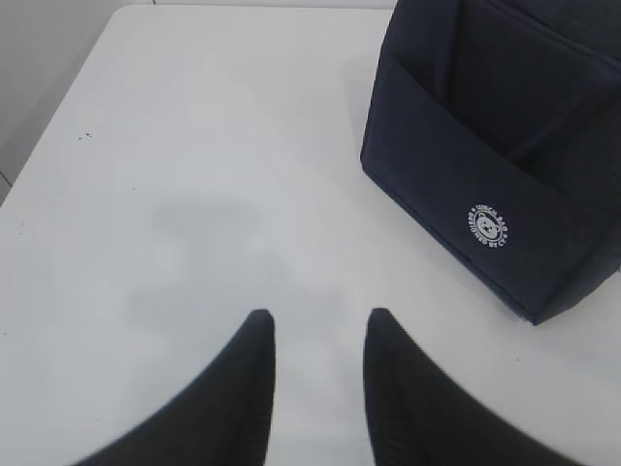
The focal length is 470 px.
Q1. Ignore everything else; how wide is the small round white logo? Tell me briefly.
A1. Somewhere near 24 mm.

